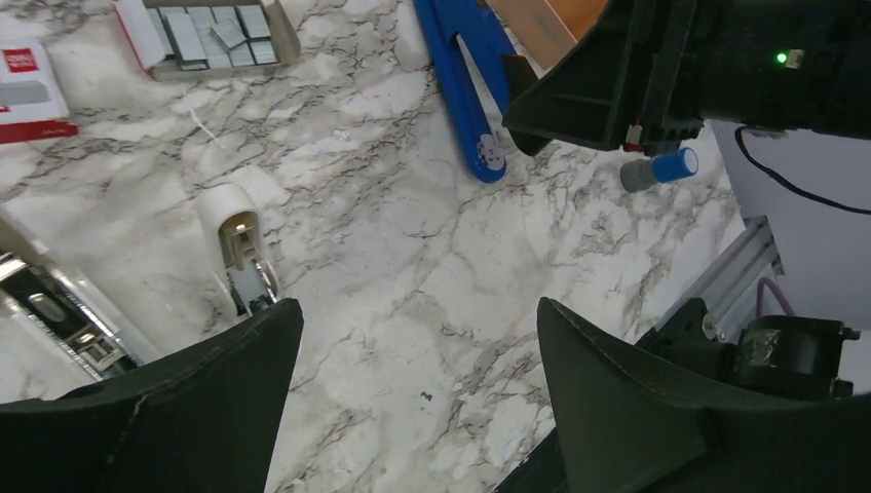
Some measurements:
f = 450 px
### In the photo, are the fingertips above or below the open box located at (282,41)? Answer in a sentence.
The fingertips appear below the open box located at (282,41) in the photo.

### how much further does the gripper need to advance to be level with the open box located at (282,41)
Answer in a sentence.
Ignoring sideways offset, the open box located at (282,41) is ahead of the fingertips along the gripper's axis by 0.184 metres.

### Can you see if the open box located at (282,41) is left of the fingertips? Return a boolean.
true

